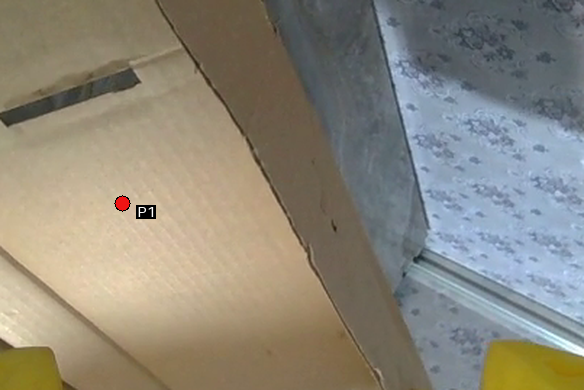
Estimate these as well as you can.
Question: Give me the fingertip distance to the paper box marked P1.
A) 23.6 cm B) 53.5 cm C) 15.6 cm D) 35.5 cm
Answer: C) 15.6 cm

